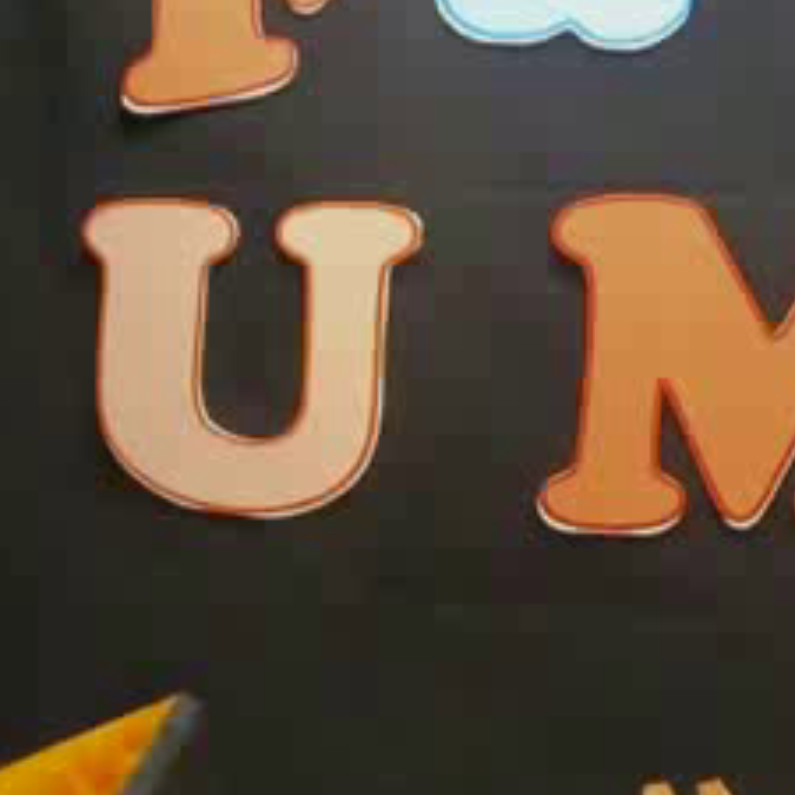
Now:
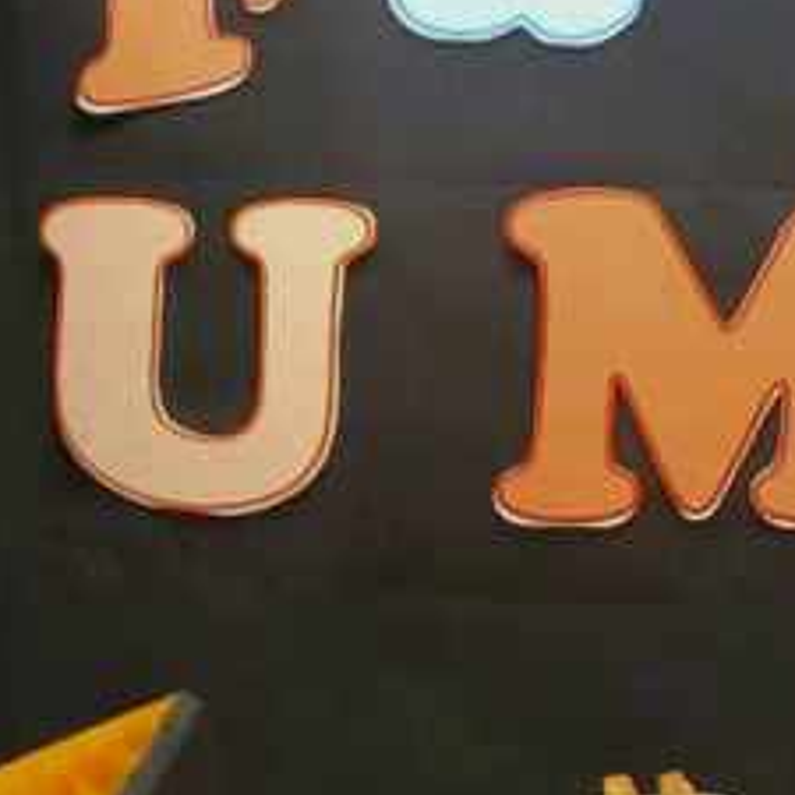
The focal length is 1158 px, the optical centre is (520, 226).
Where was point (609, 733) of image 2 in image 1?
[647, 740]
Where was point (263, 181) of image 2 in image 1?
[309, 183]
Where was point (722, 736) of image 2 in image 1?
[760, 745]
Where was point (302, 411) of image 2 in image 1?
[346, 415]
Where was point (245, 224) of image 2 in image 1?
[291, 226]
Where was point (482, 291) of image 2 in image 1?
[528, 295]
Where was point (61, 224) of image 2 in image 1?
[105, 224]
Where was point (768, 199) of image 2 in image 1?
out of view
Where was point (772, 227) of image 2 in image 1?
out of view
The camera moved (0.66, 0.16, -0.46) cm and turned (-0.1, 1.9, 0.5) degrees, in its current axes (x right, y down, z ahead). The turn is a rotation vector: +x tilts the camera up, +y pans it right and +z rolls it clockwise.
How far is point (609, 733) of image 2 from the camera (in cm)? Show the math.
Match in image 1: (647, 740)
Lens distortion: too large to triangulate
Depth ≈ 77.5 cm
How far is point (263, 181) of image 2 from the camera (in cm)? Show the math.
Match in image 1: (309, 183)
Lens distortion: small
With the camera's turn undone = (309, 183) rotated by (0.1, -1.9, -0.5) degrees = (269, 183)
Parallax in x = 269 - 263 = 6 px, too small to triangulate
Depth ≈ 92.0 cm
